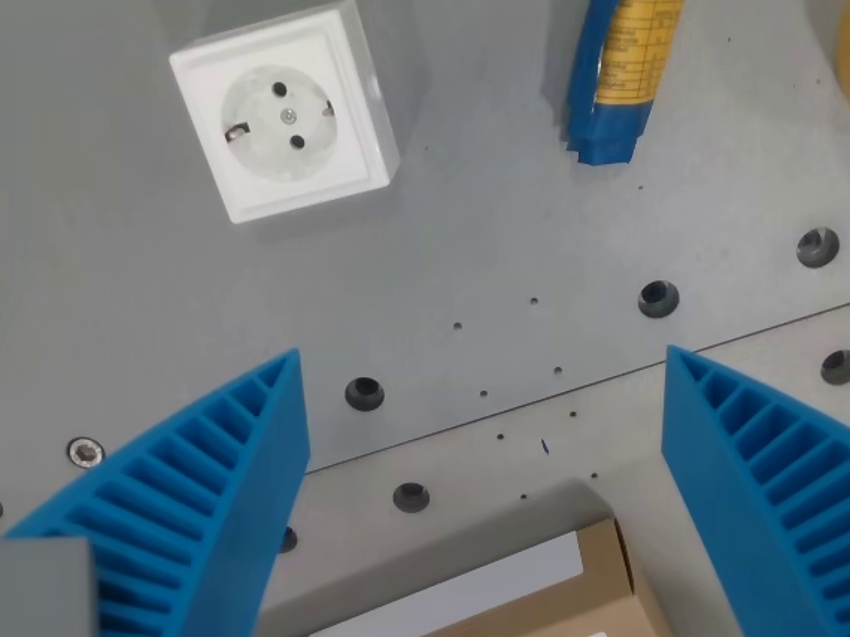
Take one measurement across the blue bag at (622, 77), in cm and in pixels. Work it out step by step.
Real size ≈ 3.4 cm
Edge pixels: (573, 64), (658, 87)
Size in pixels = √((658 − 573)² + (87 − 64)²) = 88 px
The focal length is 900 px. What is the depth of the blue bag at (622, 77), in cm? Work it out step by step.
Distance from the camera = focal length × real size ÷ size in pixels = 900 × 3.4 ÷ 88 = 34.8 cm
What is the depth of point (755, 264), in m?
0.40
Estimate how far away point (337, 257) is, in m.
0.39
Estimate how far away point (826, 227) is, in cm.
39.0
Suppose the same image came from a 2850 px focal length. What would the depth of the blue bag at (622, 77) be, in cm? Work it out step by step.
Distance from the camera = focal length × real size ÷ size in pixels = 2850 × 3.4 ÷ 88 = 110.1 cm
